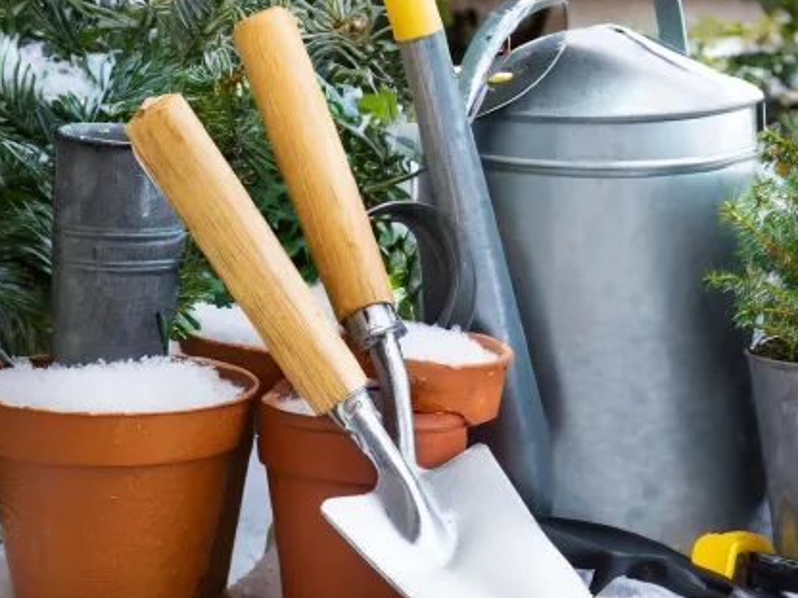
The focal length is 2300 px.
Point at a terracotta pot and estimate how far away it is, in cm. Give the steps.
Position in the image: (108, 508)
Edge pixels: (12, 581), (254, 393)
Size in the image = √((254 - 12)² + (581 - 393)²) = 306 px
Real size ≈ 12.5 cm
Distance from the camera = focal length · real size / size in the image = 2300 · 12.5 / 306 = 94.0 cm
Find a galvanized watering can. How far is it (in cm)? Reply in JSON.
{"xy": [628, 252], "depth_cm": 106.3}
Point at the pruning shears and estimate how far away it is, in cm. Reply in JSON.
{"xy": [756, 591], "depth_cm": 97.8}
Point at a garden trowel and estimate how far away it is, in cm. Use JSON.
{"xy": [409, 505], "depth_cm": 92.5}
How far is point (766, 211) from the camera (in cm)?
105.6
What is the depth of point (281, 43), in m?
0.94
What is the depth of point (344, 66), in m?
1.16
